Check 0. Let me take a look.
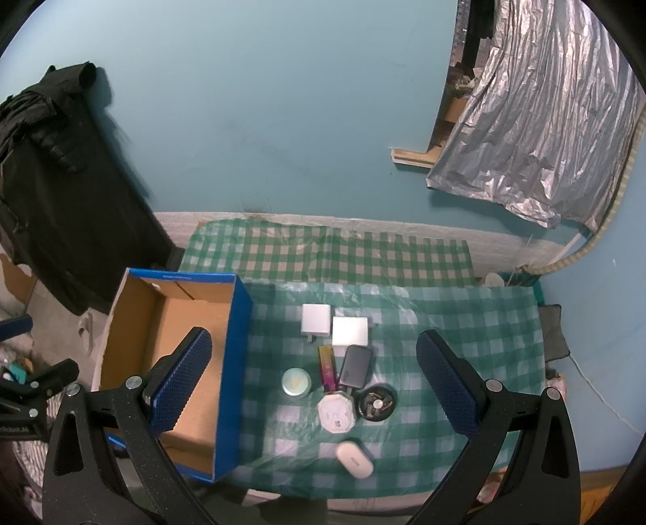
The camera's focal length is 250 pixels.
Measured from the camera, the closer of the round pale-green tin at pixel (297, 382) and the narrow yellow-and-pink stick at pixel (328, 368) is the round pale-green tin.
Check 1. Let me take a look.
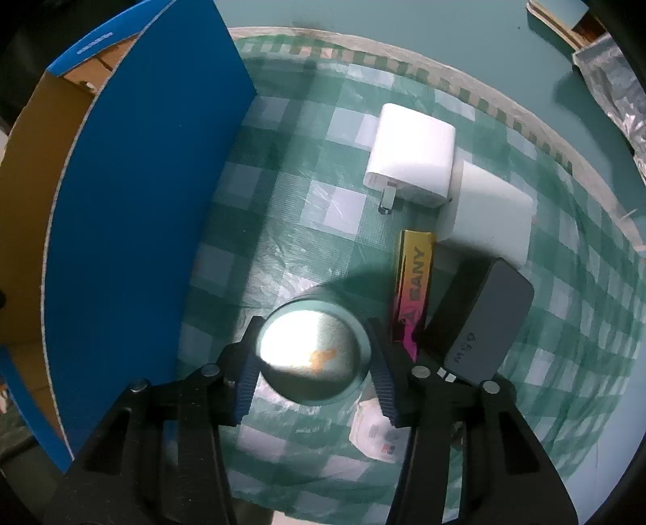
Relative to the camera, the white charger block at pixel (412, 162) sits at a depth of 11.9 cm.
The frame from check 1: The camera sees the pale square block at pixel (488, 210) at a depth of 11.1 cm.
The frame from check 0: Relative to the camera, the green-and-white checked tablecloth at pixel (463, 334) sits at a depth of 39.7 cm.
